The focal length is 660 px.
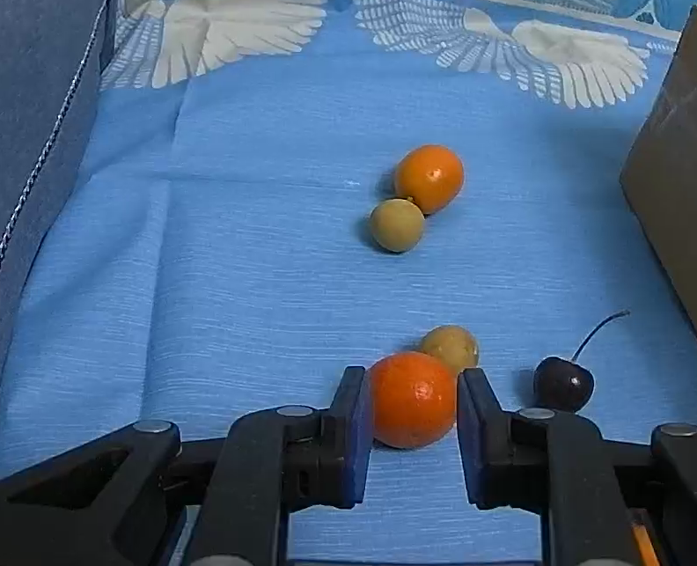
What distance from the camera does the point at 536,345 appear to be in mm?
309

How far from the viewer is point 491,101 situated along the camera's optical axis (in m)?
0.447

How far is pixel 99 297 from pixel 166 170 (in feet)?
0.314

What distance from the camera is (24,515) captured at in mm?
70

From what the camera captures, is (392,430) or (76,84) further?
(76,84)

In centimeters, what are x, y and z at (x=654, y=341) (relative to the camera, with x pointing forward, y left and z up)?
(31.9, -16.0, -3.4)

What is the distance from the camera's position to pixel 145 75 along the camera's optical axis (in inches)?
17.23

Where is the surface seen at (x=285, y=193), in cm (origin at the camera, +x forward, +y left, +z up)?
(35.6, 3.5, 4.9)

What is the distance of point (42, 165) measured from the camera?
0.998 feet

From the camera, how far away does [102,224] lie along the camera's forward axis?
327 mm

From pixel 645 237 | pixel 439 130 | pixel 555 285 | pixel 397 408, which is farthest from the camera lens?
pixel 439 130

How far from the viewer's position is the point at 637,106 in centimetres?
48.4

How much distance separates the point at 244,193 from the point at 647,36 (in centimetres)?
46.5

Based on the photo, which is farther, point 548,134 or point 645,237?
point 548,134

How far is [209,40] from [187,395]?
12.34 inches

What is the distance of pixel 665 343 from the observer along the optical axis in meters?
0.320

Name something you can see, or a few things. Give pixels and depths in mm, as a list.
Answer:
- orange (412,399): 242 mm
- tan fruit (451,346): 272 mm
- dark cherry (564,383): 271 mm
- blue cloth (260,271): 318 mm
